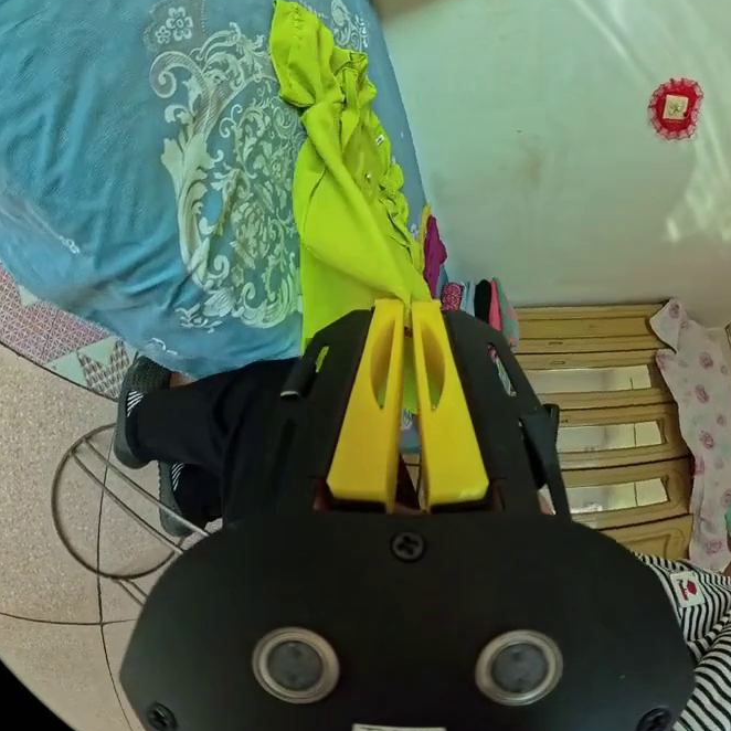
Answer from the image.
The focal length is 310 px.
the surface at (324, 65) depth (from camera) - 14.1 inches.
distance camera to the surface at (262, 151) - 12.9 inches.
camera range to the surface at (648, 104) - 21.5 inches.
